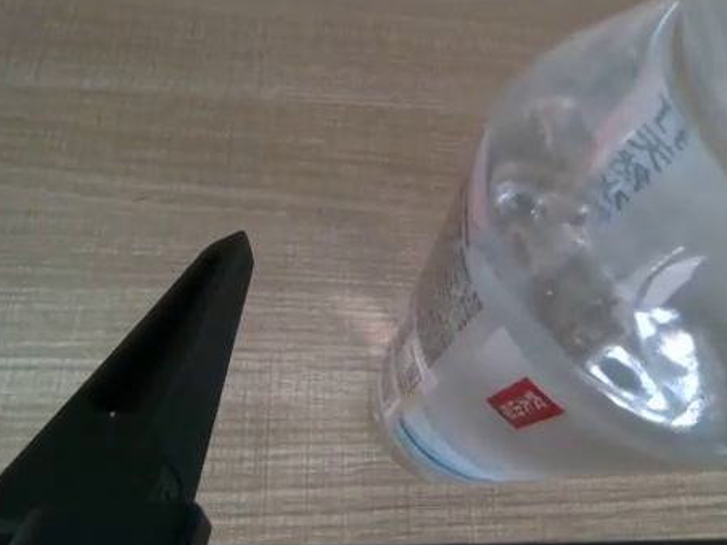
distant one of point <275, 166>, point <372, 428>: point <275, 166>
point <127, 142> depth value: 23cm
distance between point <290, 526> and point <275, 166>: 14cm
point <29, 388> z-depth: 19cm
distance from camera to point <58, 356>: 20cm
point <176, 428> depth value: 8cm
